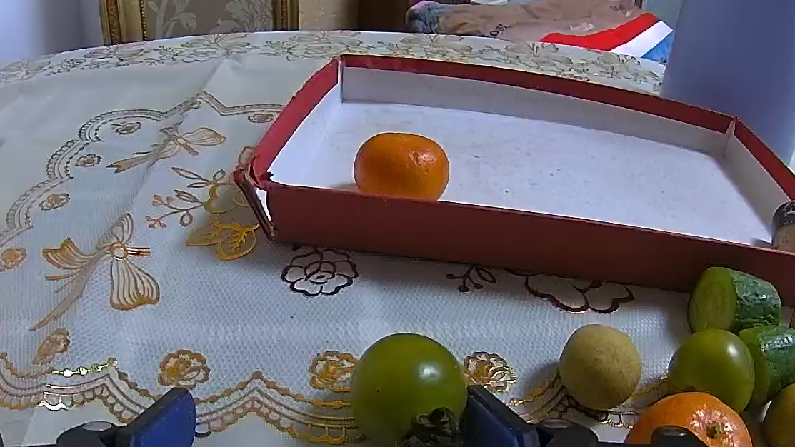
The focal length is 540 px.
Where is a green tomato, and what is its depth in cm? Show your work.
Pixel: (406, 375)
Edge pixels: (350, 396), (463, 378)
Size in pixels = √((463 - 350)² + (396 - 378)²) = 114 px
True size ≈ 3.0 cm
Distance from the camera = focal length × true size / size in pixels = 540 × 3.0 / 114 = 14.2 cm
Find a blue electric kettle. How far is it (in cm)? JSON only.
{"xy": [747, 56], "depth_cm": 31.3}
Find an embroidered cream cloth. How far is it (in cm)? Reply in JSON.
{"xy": [33, 247], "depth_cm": 23.7}
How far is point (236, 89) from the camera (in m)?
0.400
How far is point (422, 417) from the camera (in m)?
0.129
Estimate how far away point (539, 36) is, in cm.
96.6
